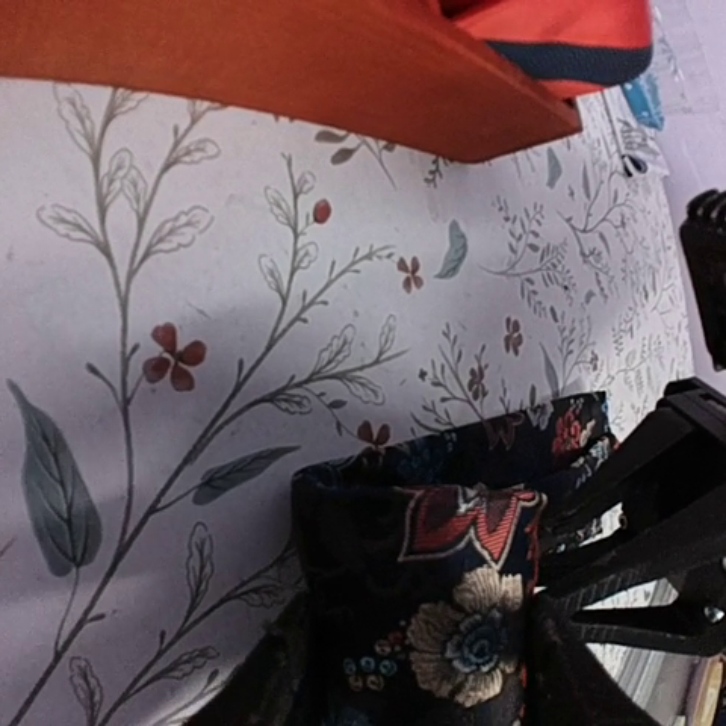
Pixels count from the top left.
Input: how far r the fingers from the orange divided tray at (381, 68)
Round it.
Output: Estimated at 12 centimeters.
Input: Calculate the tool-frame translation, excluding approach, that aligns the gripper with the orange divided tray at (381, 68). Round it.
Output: Go 1 centimeter left and 10 centimeters up.
